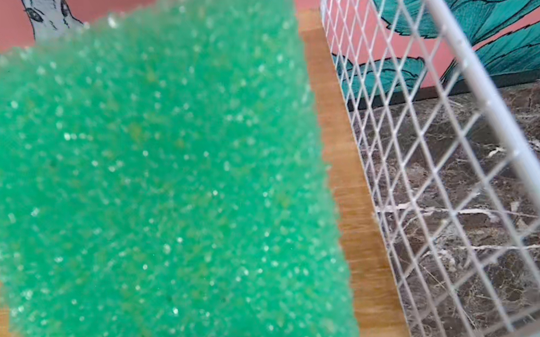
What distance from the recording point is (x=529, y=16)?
0.532m

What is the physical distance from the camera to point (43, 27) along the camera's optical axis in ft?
1.353

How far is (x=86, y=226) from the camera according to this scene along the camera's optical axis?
0.191 feet

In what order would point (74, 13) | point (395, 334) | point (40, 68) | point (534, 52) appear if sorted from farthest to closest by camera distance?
point (534, 52), point (74, 13), point (395, 334), point (40, 68)

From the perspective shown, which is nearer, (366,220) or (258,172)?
(258,172)

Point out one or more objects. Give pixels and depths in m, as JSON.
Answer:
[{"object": "green sponge", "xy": [152, 228], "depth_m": 0.061}]

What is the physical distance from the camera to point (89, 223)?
0.058 meters

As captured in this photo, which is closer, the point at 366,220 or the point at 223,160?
the point at 223,160

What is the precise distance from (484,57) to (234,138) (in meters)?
0.595

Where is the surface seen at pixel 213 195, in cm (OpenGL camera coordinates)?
(-1.0, -0.5, -6.3)

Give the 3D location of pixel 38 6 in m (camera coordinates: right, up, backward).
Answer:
(-0.254, 0.163, -0.396)

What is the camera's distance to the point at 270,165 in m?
0.063

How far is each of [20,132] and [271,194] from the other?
4.2 centimetres

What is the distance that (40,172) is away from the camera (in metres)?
0.056

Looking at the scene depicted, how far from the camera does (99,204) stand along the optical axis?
5.9cm

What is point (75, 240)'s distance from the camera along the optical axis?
5.8cm

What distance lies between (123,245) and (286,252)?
2.9cm
